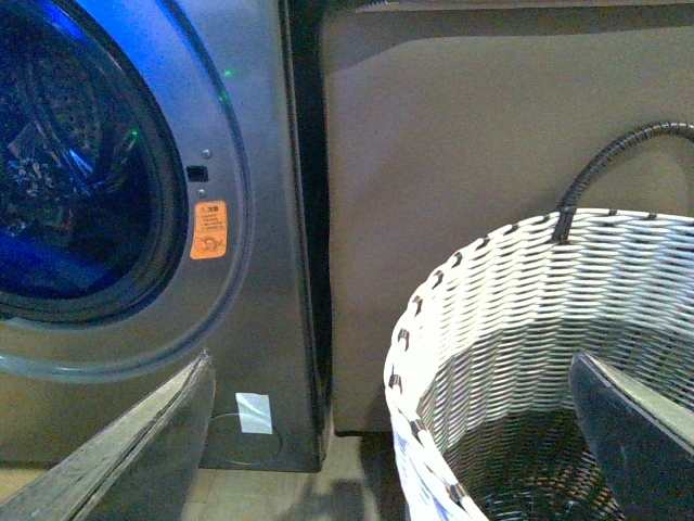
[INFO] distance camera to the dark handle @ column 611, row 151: 13.8 in.
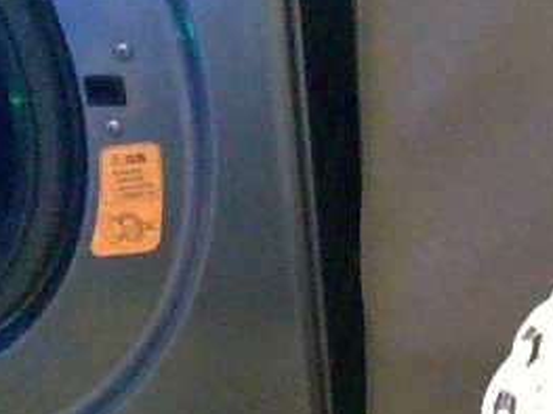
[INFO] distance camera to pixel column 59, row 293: 18.9 in.
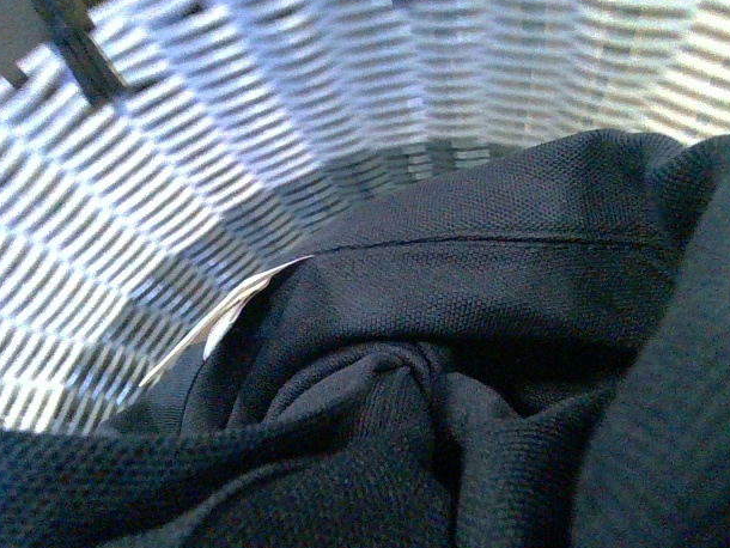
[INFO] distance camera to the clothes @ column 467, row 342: 3.5 in.
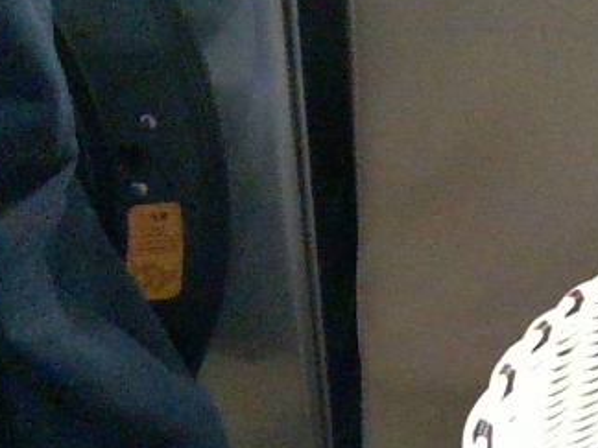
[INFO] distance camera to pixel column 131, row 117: 16.0 in.
